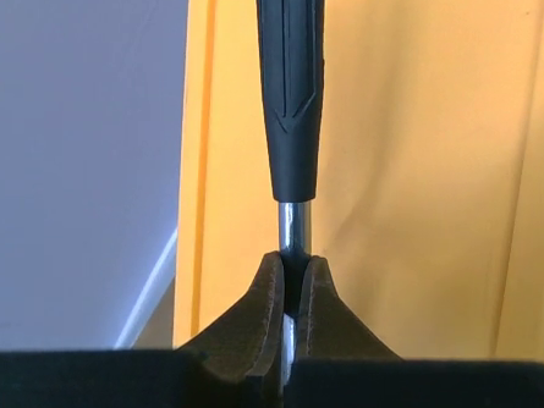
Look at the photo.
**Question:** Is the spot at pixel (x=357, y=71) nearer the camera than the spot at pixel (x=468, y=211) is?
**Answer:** no

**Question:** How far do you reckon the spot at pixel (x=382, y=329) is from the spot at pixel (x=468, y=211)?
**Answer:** Somewhere around 2.0 inches.

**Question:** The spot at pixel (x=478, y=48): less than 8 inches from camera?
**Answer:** yes

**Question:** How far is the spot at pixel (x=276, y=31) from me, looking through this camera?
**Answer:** The spot at pixel (x=276, y=31) sits about 4.3 inches away.

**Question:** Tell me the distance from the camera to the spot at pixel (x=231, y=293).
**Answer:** That's 8.2 inches.

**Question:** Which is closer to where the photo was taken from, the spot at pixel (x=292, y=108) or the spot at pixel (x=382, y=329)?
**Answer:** The spot at pixel (x=292, y=108) is closer to the camera.

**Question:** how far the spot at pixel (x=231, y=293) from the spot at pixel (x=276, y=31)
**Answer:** Roughly 5.0 inches.

